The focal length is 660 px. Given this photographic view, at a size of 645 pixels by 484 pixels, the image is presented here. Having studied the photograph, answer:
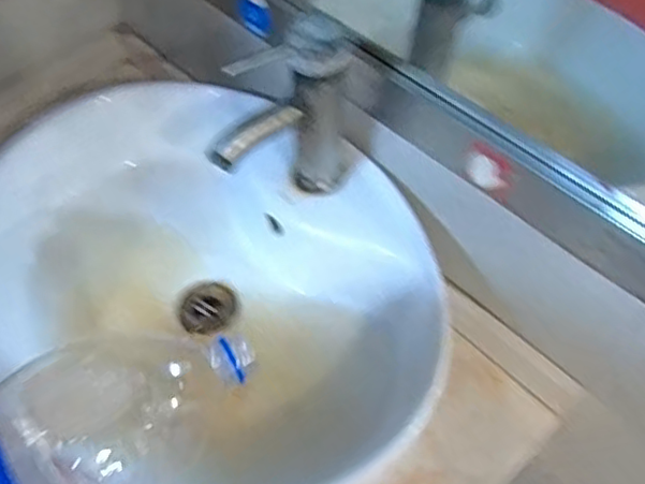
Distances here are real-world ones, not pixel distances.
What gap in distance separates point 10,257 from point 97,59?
1.272 feet

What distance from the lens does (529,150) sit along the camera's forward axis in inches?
22.80

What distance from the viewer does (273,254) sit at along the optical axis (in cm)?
71.5

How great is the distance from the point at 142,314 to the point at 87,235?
118 mm

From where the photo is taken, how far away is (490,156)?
0.593m

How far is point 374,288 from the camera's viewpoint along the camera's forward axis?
68.8 cm

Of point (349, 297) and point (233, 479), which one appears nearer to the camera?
point (233, 479)

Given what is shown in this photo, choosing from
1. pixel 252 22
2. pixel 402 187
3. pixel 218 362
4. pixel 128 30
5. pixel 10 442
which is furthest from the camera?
pixel 128 30

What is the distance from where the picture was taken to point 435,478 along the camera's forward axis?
2.112 feet

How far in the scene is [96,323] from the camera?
0.706 m

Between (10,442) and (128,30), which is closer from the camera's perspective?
(10,442)

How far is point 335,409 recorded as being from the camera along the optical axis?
60.4 cm

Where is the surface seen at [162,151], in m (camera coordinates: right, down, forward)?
(-0.194, -0.109, 0.797)

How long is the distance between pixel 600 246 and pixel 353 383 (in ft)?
0.799

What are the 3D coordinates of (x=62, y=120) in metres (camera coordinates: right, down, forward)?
(-0.291, -0.136, 0.731)

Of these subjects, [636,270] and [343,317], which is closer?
[636,270]

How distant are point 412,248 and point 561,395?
21.0 centimetres

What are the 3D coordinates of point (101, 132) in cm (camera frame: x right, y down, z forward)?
(-25.7, -12.7, 76.0)

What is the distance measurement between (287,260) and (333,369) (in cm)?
12.9

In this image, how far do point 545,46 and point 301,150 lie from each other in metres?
0.469

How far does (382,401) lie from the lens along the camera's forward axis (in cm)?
56.7

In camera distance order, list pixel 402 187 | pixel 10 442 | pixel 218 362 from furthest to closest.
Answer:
pixel 402 187
pixel 218 362
pixel 10 442

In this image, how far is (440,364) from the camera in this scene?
0.550 meters
